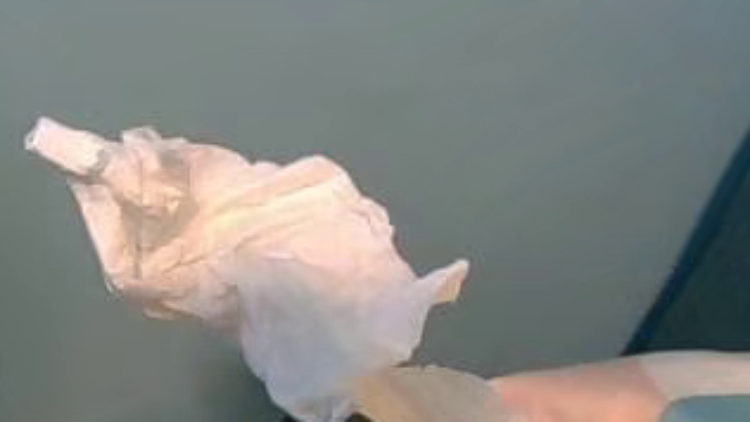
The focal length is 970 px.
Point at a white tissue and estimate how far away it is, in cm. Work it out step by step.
Pixel: (276, 254)
Edges: (91, 132), (407, 356)
Span in the image = sqrt((407 - 91)^2 + (356 - 132)^2) = 387 px
Real span: about 4.8 cm
Depth = focal length * real span / span in the image = 970 * 4.8 / 387 = 12.0 cm
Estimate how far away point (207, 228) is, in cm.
12.2
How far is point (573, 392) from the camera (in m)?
0.282
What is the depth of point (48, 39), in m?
0.366
